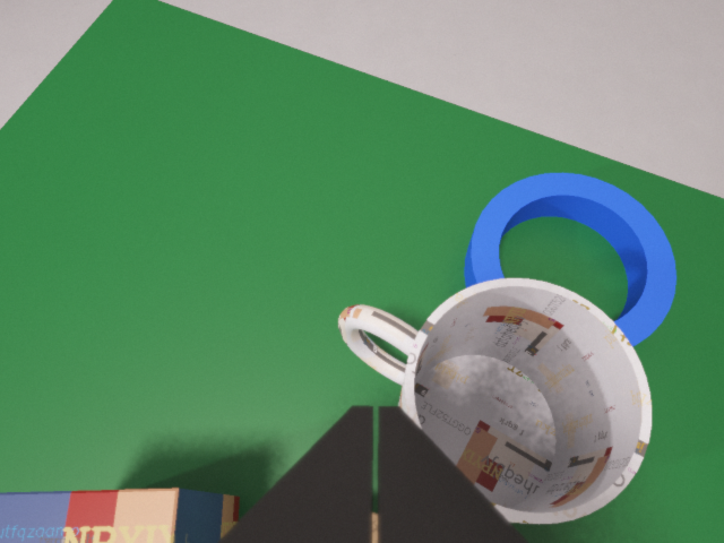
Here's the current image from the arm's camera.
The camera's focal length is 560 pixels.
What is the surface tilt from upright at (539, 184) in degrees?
90
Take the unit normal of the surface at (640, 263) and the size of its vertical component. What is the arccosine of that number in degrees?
89
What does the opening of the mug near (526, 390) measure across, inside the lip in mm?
76
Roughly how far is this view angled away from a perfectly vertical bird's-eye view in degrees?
23
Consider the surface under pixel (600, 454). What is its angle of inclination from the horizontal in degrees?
90
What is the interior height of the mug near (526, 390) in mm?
95
